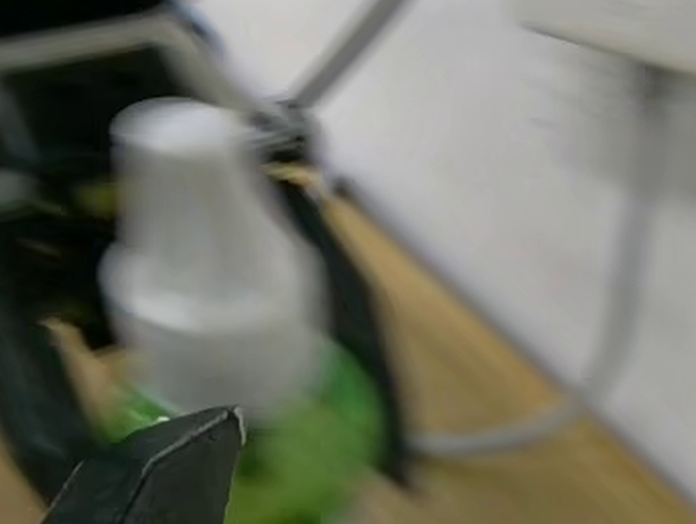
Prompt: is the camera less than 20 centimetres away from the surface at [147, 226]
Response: yes

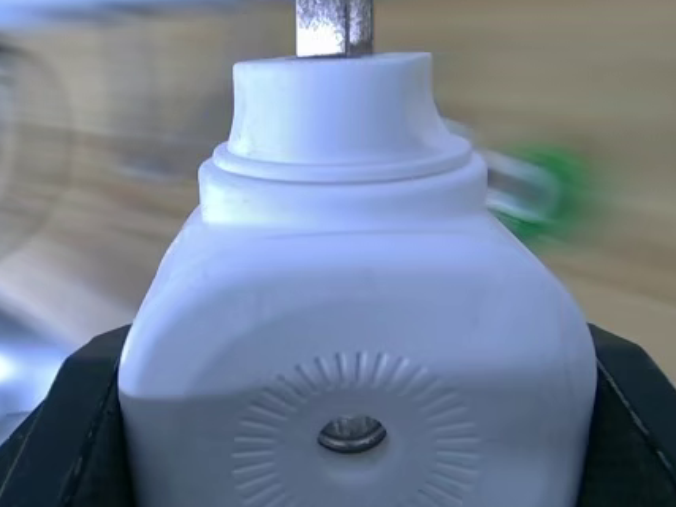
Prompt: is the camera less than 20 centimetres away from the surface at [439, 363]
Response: yes

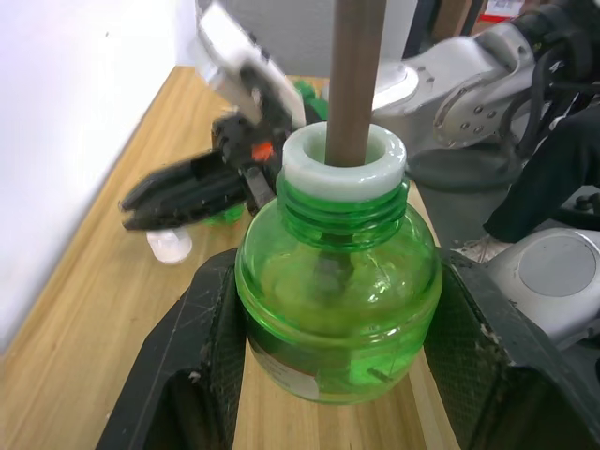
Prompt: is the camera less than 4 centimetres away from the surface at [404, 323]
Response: no

